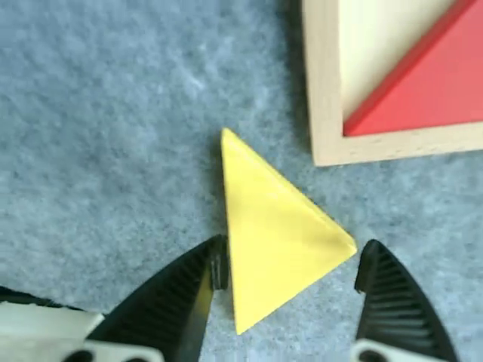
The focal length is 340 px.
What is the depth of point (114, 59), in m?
0.11
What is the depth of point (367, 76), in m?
0.10
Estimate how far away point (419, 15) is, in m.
0.10
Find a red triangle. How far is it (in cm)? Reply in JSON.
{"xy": [433, 88], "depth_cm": 10.1}
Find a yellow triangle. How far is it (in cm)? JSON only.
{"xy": [285, 244], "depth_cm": 12.1}
